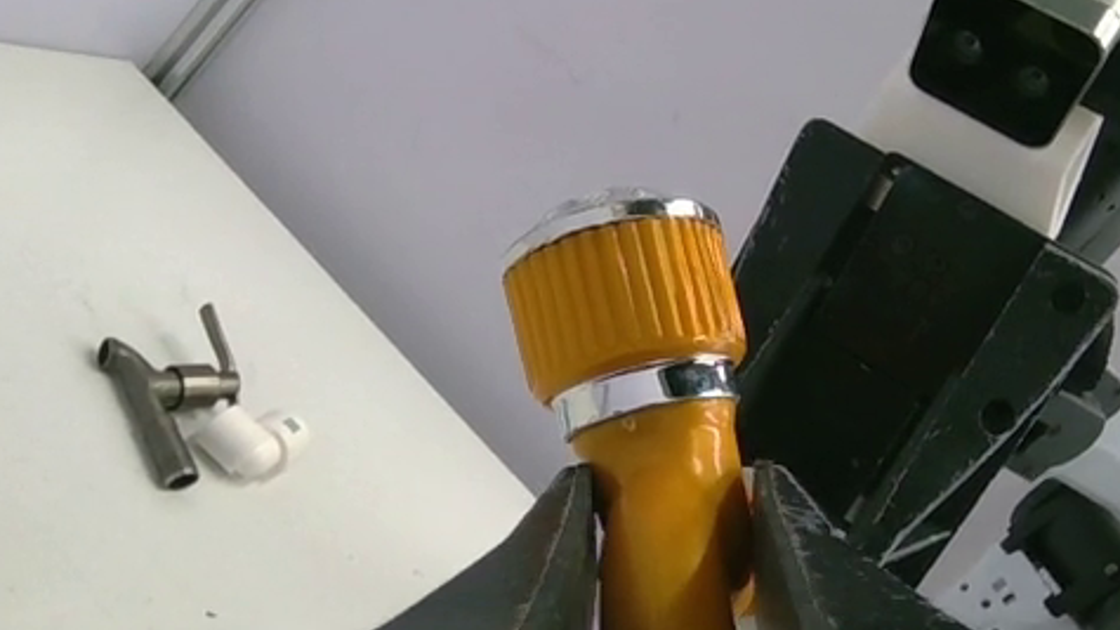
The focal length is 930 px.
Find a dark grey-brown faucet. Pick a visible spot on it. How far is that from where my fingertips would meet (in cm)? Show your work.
Where the fingertips would meet: pixel (678, 482), depth: about 14.9 cm
Dark grey-brown faucet: pixel (152, 390), depth: about 55.6 cm
Ahead = object depth - fingertip depth = 55.6 - 14.9 = 40.7 cm
Right of the fingertips: about -32.4 cm
Down from the fingertips: about -0.8 cm
Straight-line distance = sqrt(ahead^2 + right^2 + down^2) = sqrt(40.7^2 + (-32.4)^2 + (-0.8)^2) = 52.0 cm
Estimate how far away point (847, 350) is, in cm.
24.4
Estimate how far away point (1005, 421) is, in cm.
21.6
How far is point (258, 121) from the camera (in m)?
0.883
